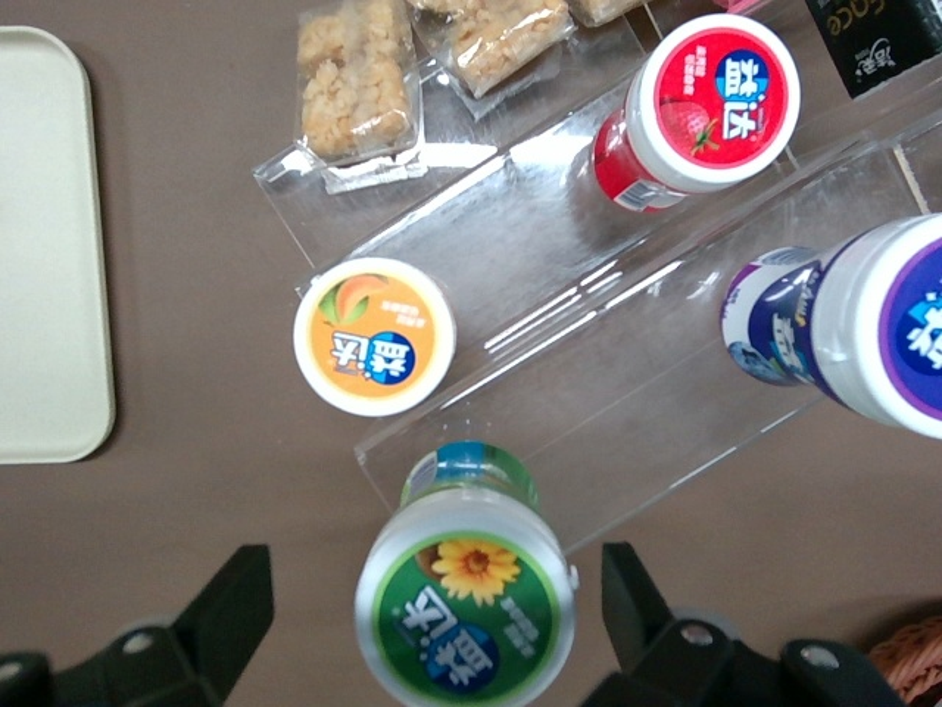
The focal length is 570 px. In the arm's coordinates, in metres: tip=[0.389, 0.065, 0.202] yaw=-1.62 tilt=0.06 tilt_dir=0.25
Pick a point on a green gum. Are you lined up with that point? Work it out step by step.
Green gum: at (464, 613)
Where the gripper would land: (442, 549)
Offset right in the image ≈ 0.006 m
Offset up in the image ≈ -0.008 m
Image right, in the arm's axes = (cos(yaw), sin(yaw)) = (cos(-1.62), sin(-1.62)) = (-0.049, -0.999)
Image up, in the arm's axes = (-sin(yaw), cos(yaw)) = (0.999, -0.049)
Move = offset right · image right + offset up · image up = 0.006 · (-0.049, -0.999) + (-0.008) · (0.999, -0.049) = (-0.008, -0.006) m
Goal = tip + move = (0.389, 0.065) + (-0.008, -0.006) = (0.381, 0.059) m
Distance to move = √((-0.008)² + (-0.006)²) = 0.010 m
Lined up (within 0.02 m)? 0.010 < 0.02, so yes
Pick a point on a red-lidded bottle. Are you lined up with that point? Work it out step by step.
Red-lidded bottle: at (707, 105)
Where the gripper would land: (442, 549)
Offset right in the image ≈ 0.087 m
Offset up in the image ≈ 0.132 m
Image right, in the arm's axes = (cos(yaw), sin(yaw)) = (cos(-1.62), sin(-1.62)) = (-0.049, -0.999)
Image up, in the arm's axes = (-sin(yaw), cos(yaw)) = (0.999, -0.049)
Move = offset right · image right + offset up · image up = 0.087 · (-0.049, -0.999) + 0.132 · (0.999, -0.049) = (0.128, -0.093) m
Goal = tip + move = (0.389, 0.065) + (0.128, -0.093) = (0.517, -0.028) m
Distance to move = √(0.128² + (-0.093)²) = 0.158 m
Lined up (within 0.02 m)? 0.158 ≥ 0.02, so no
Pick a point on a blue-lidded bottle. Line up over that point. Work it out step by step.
Blue-lidded bottle: at (883, 323)
Where the gripper would land: (442, 549)
Offset right in the image ≈ 0.105 m
Offset up in the image ≈ 0.060 m
Image right, in the arm's axes = (cos(yaw), sin(yaw)) = (cos(-1.62), sin(-1.62)) = (-0.049, -0.999)
Image up, in the arm's axes = (-sin(yaw), cos(yaw)) = (0.999, -0.049)
Move = offset right · image right + offset up · image up = 0.105 · (-0.049, -0.999) + 0.060 · (0.999, -0.049) = (0.055, -0.108) m
Goal = tip + move = (0.389, 0.065) + (0.055, -0.108) = (0.444, -0.043) m
Distance to move = √(0.055² + (-0.108)²) = 0.121 m
Lined up already (within 0.02 m)? 0.121 ≥ 0.02, so no
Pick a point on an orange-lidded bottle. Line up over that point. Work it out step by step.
Orange-lidded bottle: at (374, 335)
Where the gripper would land: (442, 549)
Offset right in the image ≈ -0.026 m
Offset up in the image ≈ 0.058 m
Image right, in the arm's axes = (cos(yaw), sin(yaw)) = (cos(-1.62), sin(-1.62)) = (-0.049, -0.999)
Image up, in the arm's axes = (-sin(yaw), cos(yaw)) = (0.999, -0.049)
Move = offset right · image right + offset up · image up = -0.026 · (-0.049, -0.999) + 0.058 · (0.999, -0.049) = (0.059, 0.023) m
Goal = tip + move = (0.389, 0.065) + (0.059, 0.023) = (0.448, 0.088) m
Distance to move = √(0.059² + 0.023²) = 0.063 m
Lined up already (within 0.02 m)? 0.063 ≥ 0.02, so no
